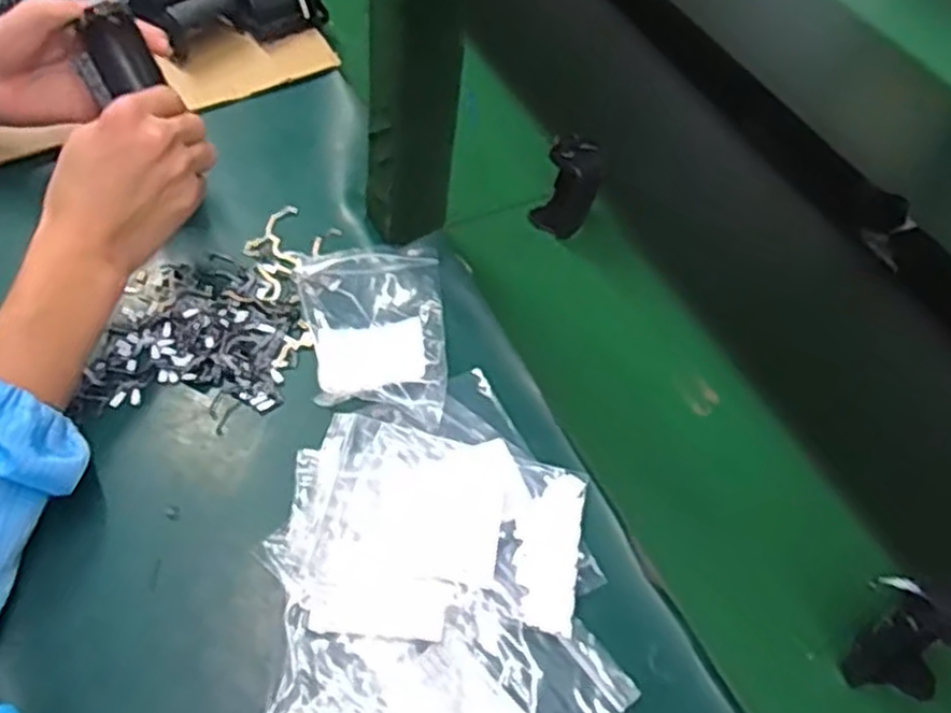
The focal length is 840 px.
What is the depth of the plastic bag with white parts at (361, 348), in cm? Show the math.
Edges: (385, 247), (385, 417)
True size ≈ 11.0 cm
Size in the image = 417 - 247 = 170 px
Depth = focal length · true size / size in the image = 840 · 11.0 / 170 = 54.4 cm
